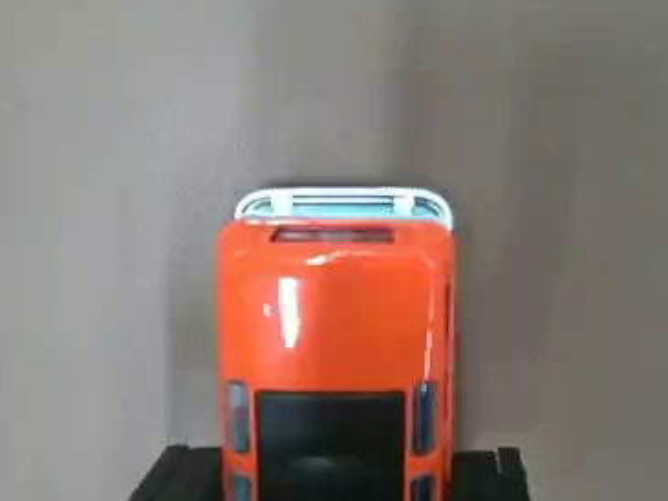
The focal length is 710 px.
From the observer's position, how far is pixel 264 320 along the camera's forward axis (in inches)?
5.04

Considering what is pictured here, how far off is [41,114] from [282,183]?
0.193 feet

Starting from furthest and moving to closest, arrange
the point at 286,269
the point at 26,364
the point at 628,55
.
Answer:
1. the point at 26,364
2. the point at 628,55
3. the point at 286,269

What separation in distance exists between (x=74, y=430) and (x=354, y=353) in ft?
0.310

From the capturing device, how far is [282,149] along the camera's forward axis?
0.552 feet

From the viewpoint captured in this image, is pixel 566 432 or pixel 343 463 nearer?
pixel 343 463

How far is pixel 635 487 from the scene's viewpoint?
17.6 cm

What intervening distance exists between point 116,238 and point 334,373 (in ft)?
0.247

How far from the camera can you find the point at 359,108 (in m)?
0.165

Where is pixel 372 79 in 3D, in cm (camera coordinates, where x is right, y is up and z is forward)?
(0.9, 4.0, 16.4)

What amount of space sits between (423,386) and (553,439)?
66mm

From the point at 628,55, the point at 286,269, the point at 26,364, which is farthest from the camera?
the point at 26,364

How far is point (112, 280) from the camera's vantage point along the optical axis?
0.177m

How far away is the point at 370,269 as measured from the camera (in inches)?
4.94

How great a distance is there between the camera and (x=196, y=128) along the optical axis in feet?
0.554

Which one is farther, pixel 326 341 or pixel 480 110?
pixel 480 110

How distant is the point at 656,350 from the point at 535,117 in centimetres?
6.5

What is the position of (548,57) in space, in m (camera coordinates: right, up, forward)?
(0.049, 0.045, 0.160)

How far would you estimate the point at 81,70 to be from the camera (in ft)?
0.553

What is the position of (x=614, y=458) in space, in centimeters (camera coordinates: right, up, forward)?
(7.2, -5.3, 17.5)

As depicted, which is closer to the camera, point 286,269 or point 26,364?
point 286,269

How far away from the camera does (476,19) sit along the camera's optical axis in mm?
160

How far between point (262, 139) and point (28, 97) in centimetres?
5.6
